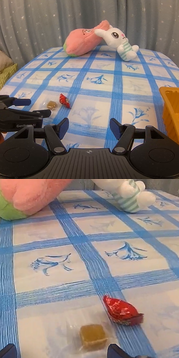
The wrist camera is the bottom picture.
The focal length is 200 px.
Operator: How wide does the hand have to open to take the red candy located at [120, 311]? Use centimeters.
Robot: approx. 2.1 cm
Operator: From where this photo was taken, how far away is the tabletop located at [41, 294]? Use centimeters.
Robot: approx. 21.8 cm
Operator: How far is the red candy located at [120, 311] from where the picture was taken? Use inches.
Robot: approx. 6.9 in
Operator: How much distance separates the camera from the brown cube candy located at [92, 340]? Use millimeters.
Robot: approx. 165 mm
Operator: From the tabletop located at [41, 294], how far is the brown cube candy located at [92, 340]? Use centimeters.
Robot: approx. 8.1 cm
